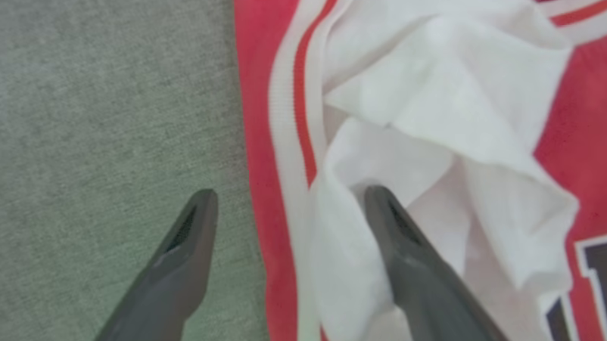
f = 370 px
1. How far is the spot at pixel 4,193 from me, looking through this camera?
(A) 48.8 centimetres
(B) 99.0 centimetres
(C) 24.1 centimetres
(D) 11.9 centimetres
(D)
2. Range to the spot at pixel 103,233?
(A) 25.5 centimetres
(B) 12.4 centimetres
(B)
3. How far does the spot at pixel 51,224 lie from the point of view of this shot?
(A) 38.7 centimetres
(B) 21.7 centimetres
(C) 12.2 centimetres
(C)
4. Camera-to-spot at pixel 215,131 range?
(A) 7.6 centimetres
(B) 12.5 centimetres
(B)
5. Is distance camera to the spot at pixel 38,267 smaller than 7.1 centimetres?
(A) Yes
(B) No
(B)
